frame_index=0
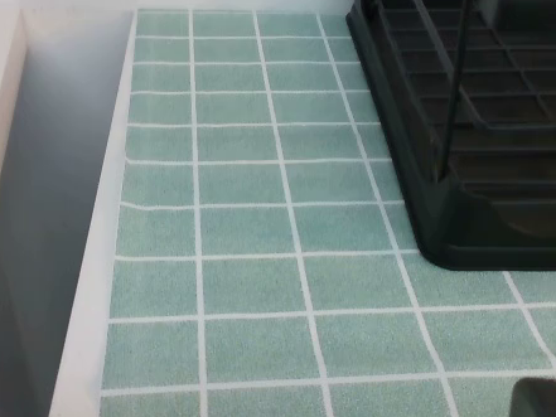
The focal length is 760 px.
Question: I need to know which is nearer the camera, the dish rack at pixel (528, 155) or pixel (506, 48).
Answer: the dish rack at pixel (528, 155)

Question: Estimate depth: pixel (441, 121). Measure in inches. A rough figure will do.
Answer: 17 inches

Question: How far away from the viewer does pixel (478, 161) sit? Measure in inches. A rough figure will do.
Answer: 16 inches

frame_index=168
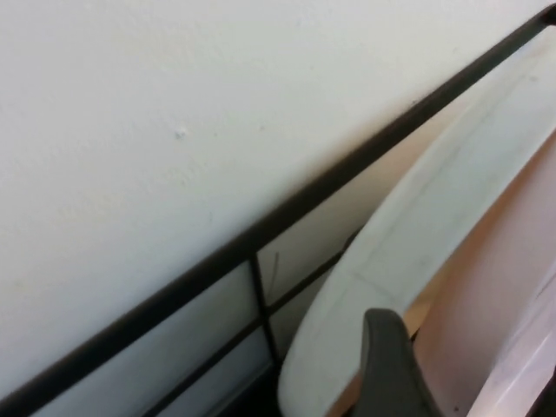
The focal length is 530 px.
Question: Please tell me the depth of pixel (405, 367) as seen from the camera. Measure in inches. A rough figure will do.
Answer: 3 inches

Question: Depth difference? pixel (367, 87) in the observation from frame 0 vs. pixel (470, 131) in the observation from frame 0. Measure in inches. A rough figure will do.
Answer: 4 inches

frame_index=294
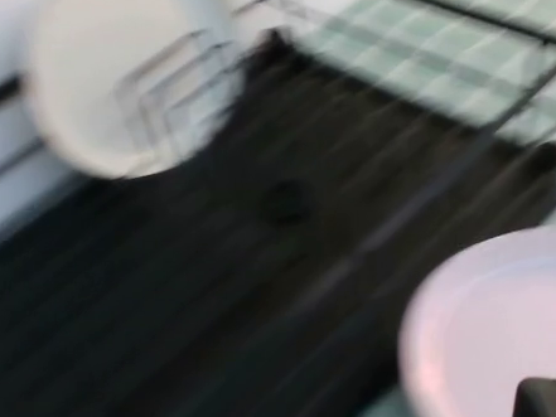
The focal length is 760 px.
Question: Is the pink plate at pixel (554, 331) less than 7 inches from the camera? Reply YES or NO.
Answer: NO

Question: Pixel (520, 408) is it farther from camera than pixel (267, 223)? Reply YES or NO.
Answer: NO

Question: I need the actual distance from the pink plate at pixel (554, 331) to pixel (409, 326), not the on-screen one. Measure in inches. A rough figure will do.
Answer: 3 inches

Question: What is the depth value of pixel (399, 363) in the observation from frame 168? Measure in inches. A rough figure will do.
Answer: 3 inches

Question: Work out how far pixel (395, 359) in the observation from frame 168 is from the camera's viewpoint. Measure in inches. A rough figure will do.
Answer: 4 inches

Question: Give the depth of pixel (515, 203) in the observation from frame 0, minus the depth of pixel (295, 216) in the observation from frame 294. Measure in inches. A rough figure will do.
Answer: -7 inches

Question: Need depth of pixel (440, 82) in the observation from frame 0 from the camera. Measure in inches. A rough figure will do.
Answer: 19 inches

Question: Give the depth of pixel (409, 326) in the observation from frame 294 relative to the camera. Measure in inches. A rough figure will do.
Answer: 17 inches

